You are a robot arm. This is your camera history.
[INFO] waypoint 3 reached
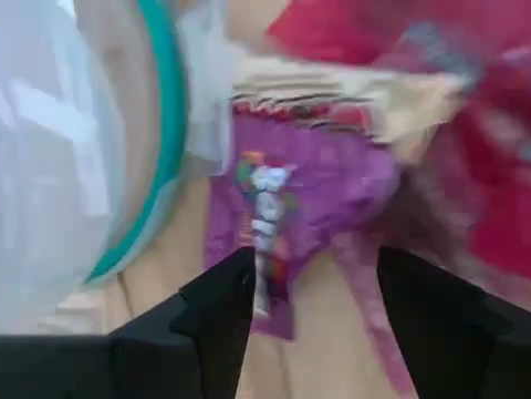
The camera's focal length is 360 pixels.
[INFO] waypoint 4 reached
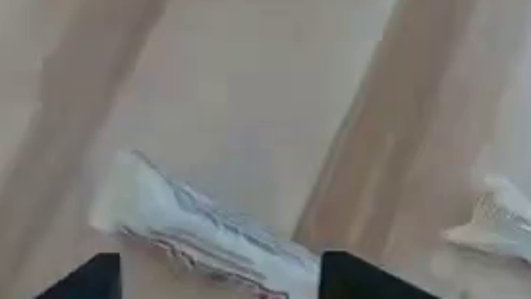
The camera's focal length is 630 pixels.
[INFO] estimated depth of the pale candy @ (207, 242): 8.0 inches
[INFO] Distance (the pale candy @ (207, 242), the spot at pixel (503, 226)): 4.1 inches
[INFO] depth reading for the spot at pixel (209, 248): 8.0 inches
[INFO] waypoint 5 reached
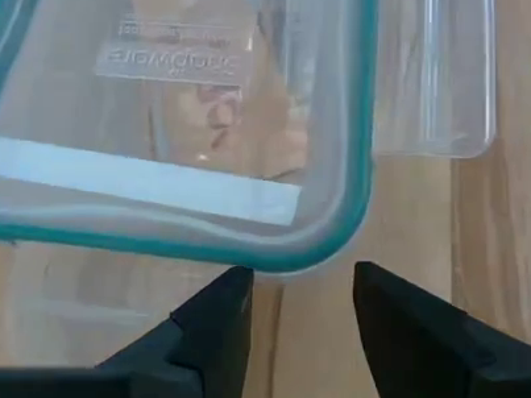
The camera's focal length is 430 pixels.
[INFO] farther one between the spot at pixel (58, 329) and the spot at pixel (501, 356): the spot at pixel (58, 329)
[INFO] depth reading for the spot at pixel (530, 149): 7.8 inches
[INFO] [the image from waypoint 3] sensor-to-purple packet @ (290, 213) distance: 4.4 inches
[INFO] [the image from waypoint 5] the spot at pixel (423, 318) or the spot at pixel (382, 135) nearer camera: the spot at pixel (423, 318)
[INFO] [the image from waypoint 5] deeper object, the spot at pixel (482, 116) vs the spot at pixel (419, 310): the spot at pixel (482, 116)
